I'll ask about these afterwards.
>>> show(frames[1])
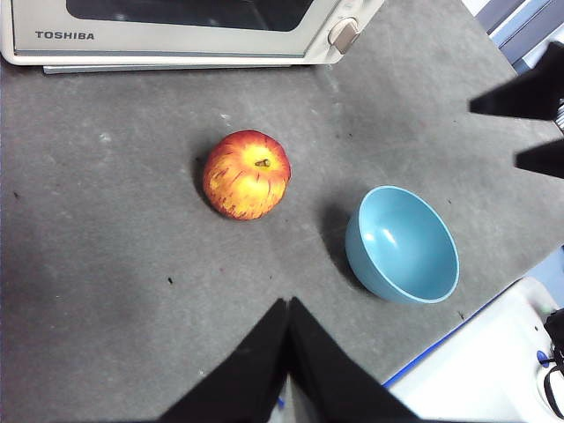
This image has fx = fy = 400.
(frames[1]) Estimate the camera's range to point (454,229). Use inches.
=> 20.6 in
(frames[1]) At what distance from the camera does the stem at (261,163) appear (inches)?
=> 13.2 in
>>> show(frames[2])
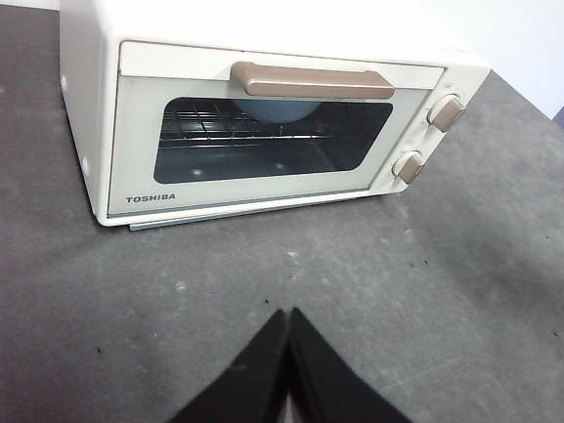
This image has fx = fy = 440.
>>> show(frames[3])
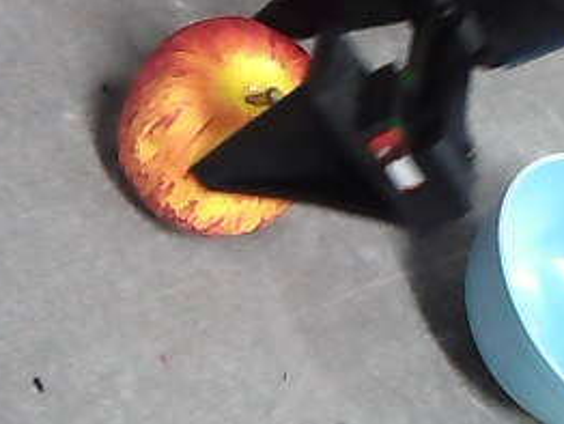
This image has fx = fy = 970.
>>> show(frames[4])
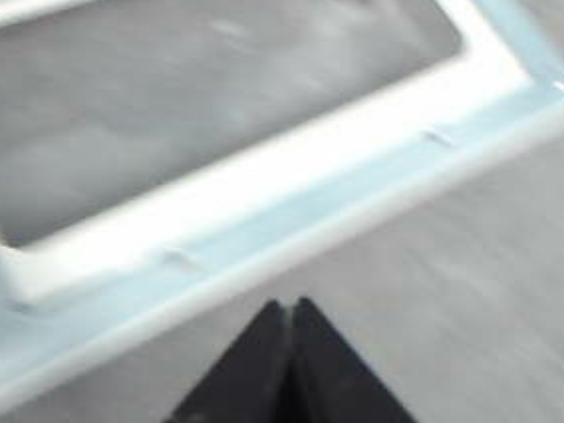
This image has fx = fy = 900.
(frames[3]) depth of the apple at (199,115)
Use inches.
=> 12.7 in
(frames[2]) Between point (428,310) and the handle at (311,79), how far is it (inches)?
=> 11.2 in
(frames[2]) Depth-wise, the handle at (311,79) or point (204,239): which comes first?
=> The handle at (311,79)
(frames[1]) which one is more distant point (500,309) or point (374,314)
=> Point (500,309)
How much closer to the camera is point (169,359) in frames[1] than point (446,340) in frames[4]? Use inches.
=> 3.7 in
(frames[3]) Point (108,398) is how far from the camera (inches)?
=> 12.7 in
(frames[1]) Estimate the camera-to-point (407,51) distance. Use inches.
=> 27.7 in
